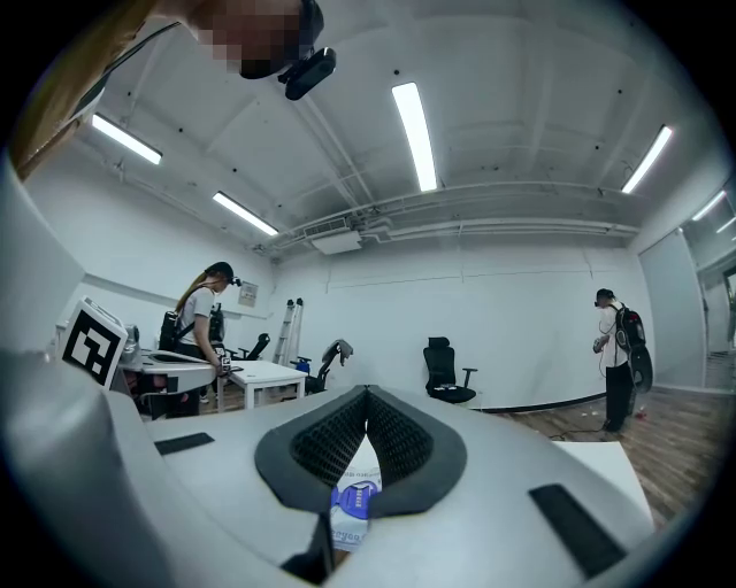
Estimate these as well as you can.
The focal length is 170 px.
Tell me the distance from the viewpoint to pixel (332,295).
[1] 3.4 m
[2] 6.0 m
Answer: 1
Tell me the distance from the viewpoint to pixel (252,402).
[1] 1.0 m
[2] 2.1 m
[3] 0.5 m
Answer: 1
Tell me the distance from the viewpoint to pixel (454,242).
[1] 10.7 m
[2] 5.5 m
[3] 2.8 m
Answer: 3
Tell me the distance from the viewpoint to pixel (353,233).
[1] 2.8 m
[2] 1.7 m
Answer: 1
